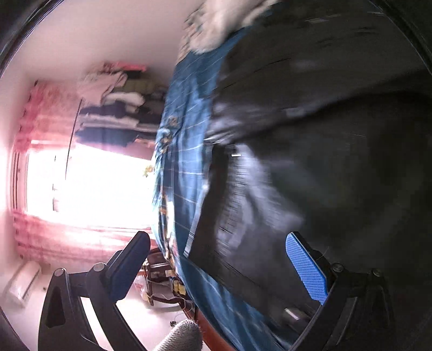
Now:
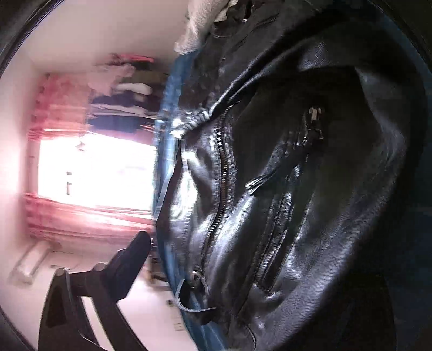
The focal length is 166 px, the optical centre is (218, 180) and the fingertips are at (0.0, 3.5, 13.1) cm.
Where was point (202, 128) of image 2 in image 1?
[277, 130]
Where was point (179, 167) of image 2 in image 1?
[222, 181]
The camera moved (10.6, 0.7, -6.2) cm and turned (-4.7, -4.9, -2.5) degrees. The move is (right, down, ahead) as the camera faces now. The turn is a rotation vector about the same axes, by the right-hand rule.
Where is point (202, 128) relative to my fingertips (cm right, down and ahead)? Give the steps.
Match in image 1: (277, 130)
Lens distortion: small
With the camera's turn undone = (277, 130) rotated by (4.7, 4.9, 2.5) degrees = (298, 116)
Shift in x = 298 - 202 = 96 px
Pixels from centre = 298 - 218 = 80 px
Depth = (focal length * move right - pixels from centre * move ahead) / shift = (166 * 10.6 - 80 * (-6.2)) / 96 = (1759.6 - (-496)) / 96 = 2255.6 / 96 = 23.5 cm
Right of the camera: about -2.3 cm
Down from the camera: about -7.7 cm
From the fingertips = (right, down, depth) - fingertips = (-2.3, -7.7, 23.5) - (0.0, 3.5, 13.1) = (-2.3, -11.2, 10.4) cm
Between the fingers? no
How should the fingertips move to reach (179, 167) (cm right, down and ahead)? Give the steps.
Match in image 1: (222, 181)
Lens distortion: small
With the camera's turn undone = (222, 181) rotated by (4.7, 4.9, 2.5) degrees = (237, 168)
Shift in x = 237 - 179 = 58 px
Pixels from centre = 237 - 218 = 19 px
Depth = (focal length * move right - pixels from centre * move ahead) / shift = (166 * 10.6 - 19 * (-6.2)) / 58 = (1759.6 - (-117.8)) / 58 = 1877.4 / 58 = 32.4 cm
Right of the camera: about -7.8 cm
Down from the camera: about -2.7 cm
From the fingertips = (right, down, depth) - fingertips = (-7.8, -2.7, 32.4) - (0.0, 3.5, 13.1) = (-7.8, -6.2, 19.3) cm
Between the fingers? no
